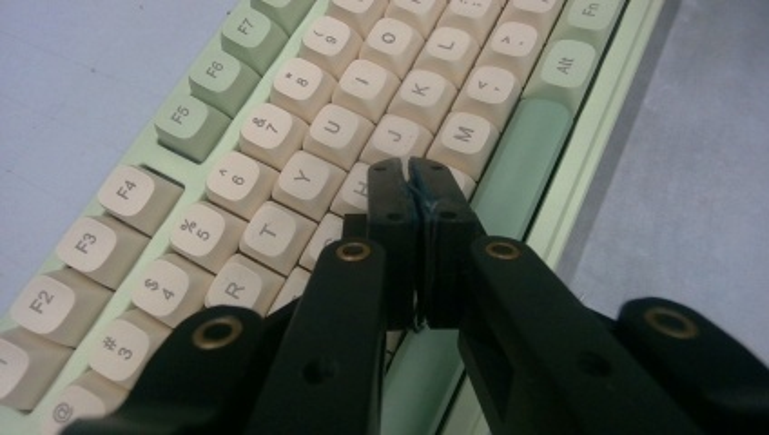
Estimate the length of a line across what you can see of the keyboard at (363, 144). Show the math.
Real size ≈ 19.3 cm
Opposite edges: (55, 248), (643, 51)
Size in pixels = sqrt((643 - 55)^2 + (248 - 51)^2) = 620 px
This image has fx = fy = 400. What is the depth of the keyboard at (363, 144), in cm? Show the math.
Distance = focal length * real size / size in pixels = 400 * 19.3 / 620 = 12.5 cm
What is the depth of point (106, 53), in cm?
19.5
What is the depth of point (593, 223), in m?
0.13
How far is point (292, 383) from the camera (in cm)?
5.0
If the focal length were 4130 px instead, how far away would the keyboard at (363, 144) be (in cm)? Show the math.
Distance = focal length * real size / size in pixels = 4130 * 19.3 / 620 = 128.6 cm
